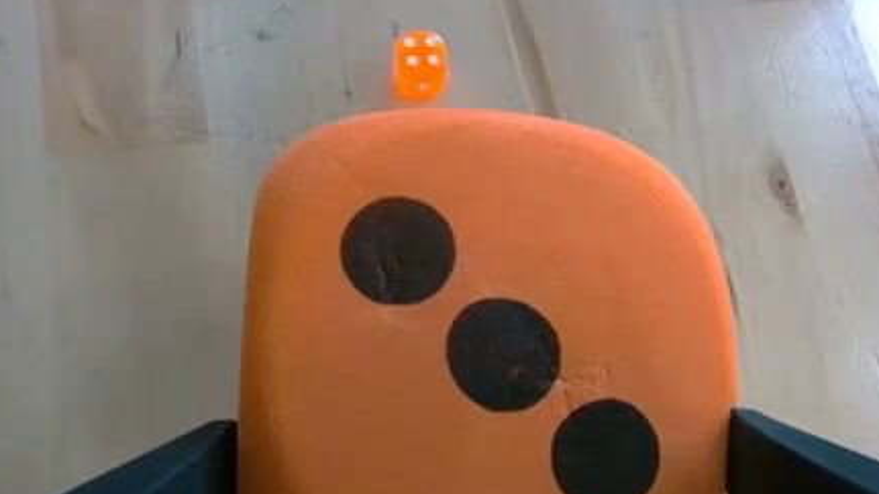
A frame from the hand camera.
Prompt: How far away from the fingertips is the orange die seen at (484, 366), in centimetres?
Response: 1.8 centimetres

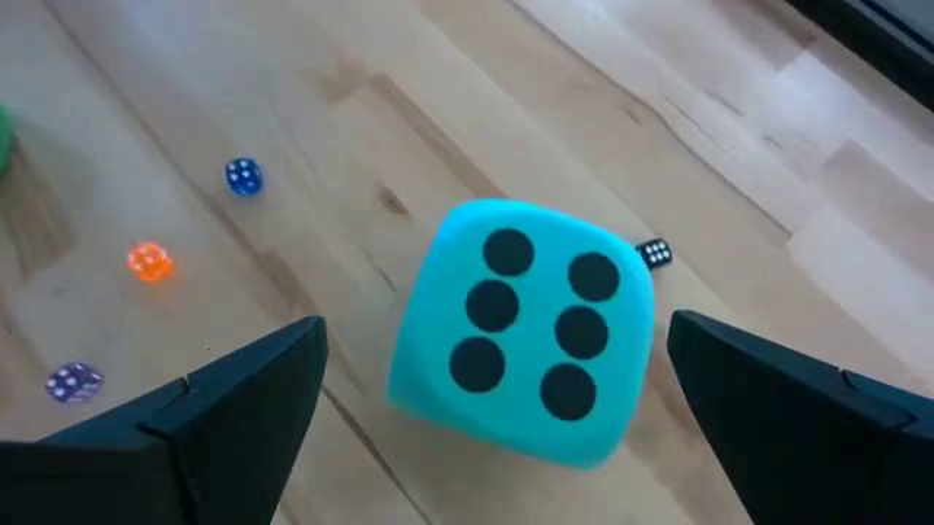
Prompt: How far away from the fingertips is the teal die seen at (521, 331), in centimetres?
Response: 4.1 centimetres

